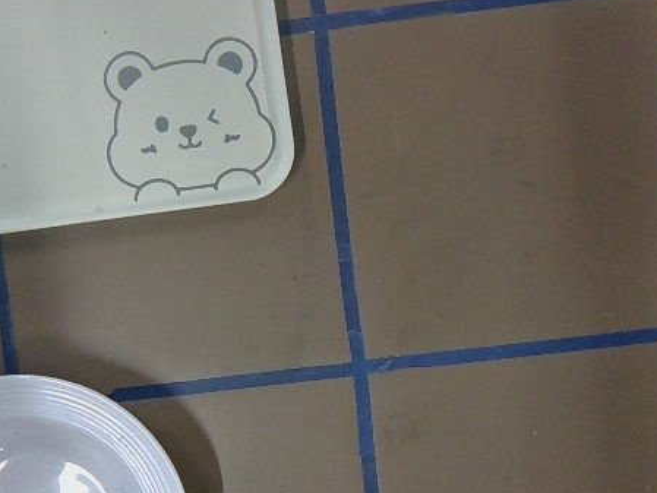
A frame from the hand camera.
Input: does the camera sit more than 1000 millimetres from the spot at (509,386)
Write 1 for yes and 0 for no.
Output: 0
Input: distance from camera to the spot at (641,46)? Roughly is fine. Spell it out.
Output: four hundred sixty-three millimetres
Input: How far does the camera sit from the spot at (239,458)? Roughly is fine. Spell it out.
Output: four hundred seventy-six millimetres
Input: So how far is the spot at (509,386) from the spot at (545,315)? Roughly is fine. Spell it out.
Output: fifty-six millimetres
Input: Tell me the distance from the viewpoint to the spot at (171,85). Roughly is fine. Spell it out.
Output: four hundred seventy millimetres
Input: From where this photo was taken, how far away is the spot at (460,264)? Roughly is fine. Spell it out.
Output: four hundred seventy millimetres
